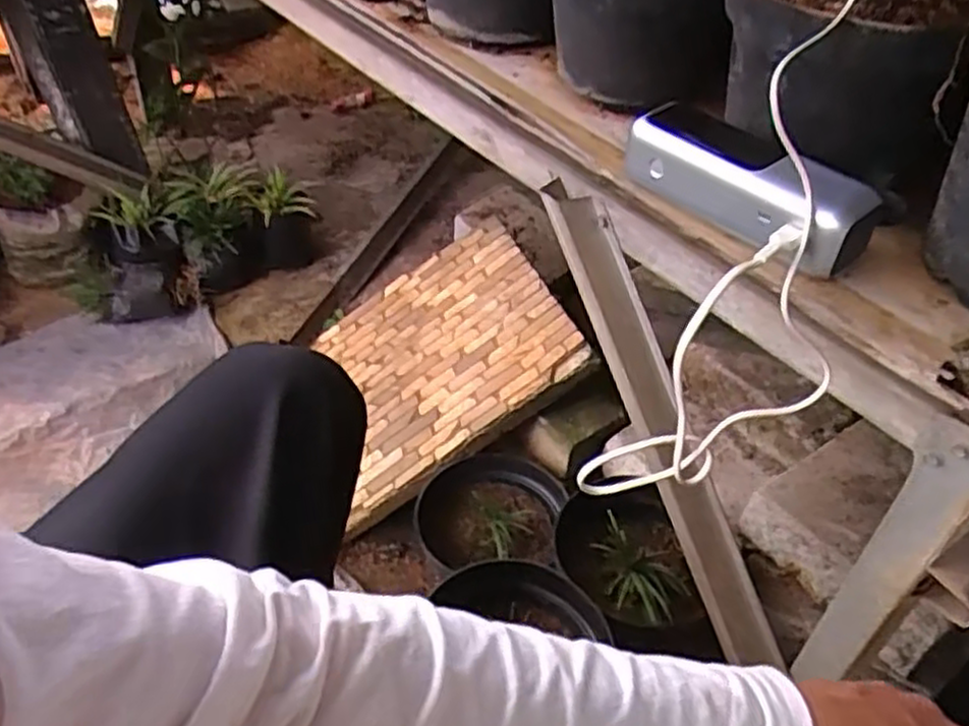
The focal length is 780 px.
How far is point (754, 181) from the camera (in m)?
0.460
